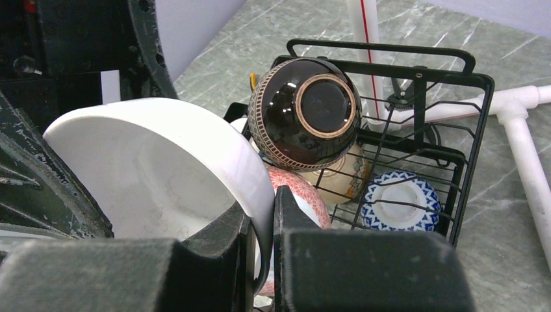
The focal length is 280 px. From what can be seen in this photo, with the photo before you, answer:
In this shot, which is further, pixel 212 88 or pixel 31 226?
pixel 212 88

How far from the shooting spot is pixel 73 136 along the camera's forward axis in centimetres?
11.6

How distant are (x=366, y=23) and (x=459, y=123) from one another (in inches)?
11.63

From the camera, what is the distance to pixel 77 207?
11.1 cm

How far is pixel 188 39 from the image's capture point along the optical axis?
2.451ft

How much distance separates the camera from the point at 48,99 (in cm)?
14.7

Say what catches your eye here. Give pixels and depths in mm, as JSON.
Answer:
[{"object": "brown striped bowl", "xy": [302, 114], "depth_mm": 228}, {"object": "blue-white bowl", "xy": [399, 205], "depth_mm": 368}, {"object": "cream bowl", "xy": [338, 182], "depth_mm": 415}]

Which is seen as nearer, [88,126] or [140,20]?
[88,126]

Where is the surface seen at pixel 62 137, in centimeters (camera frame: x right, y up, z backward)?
(-8.9, 0.7, -11.4)

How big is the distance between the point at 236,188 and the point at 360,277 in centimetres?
6.9

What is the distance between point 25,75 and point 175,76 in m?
0.68

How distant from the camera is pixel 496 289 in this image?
0.36 meters

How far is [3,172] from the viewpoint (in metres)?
0.11

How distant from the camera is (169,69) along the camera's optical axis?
75.8 centimetres

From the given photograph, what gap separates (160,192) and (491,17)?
0.61 meters

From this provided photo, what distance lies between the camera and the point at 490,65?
0.47 metres

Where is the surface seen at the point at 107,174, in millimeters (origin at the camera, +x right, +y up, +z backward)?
(-86, -10, -140)

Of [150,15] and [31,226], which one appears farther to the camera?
[150,15]
